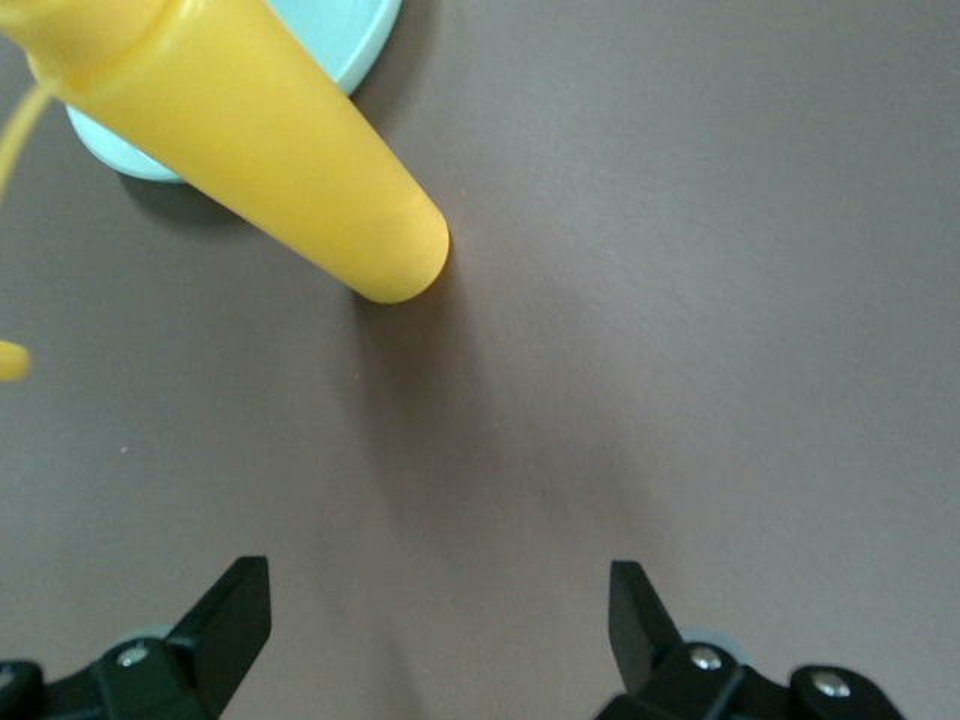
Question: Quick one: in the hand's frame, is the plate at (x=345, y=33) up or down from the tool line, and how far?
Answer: Up 19.9 centimeters.

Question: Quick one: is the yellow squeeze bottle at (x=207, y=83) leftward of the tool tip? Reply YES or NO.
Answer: YES.

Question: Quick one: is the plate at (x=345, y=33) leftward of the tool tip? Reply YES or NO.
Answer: YES.

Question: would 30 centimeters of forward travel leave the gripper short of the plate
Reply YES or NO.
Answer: NO.

